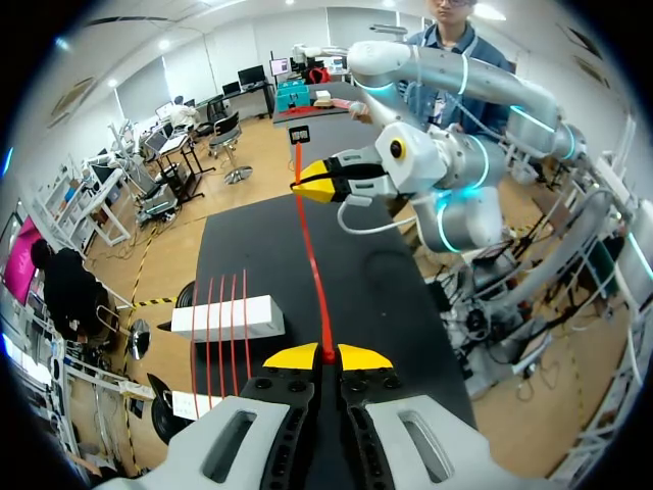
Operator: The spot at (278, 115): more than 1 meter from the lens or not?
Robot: yes
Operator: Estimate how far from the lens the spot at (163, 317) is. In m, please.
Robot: 1.341 meters
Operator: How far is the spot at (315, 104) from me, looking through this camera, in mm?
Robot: 1463 millimeters
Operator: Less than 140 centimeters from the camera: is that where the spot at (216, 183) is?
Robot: no
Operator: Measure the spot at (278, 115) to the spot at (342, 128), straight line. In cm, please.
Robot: 53.7 centimeters
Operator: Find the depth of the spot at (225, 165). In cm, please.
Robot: 260.9 centimeters
